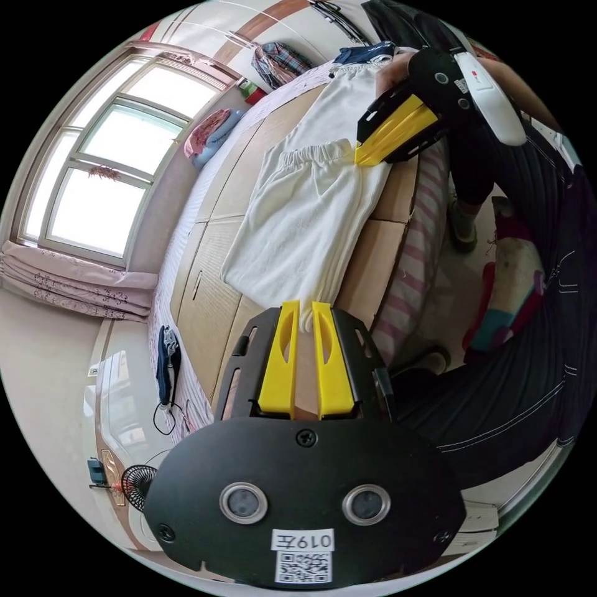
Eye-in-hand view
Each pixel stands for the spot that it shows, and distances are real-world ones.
A straight line from the point at x=219, y=206 to the point at x=196, y=162 would be 183.9 cm long.
Relative to the camera, the point at x=322, y=177 sits at a depth of 28.9 cm.
The picture puts the point at x=221, y=201 at a depth of 70.8 cm.
The point at x=196, y=365 is at a depth of 57.5 cm.
The distance from the camera to the point at x=384, y=253 comes out to 23.2 cm.
In camera coordinates, the point at x=219, y=206 has a depth of 71.1 cm.
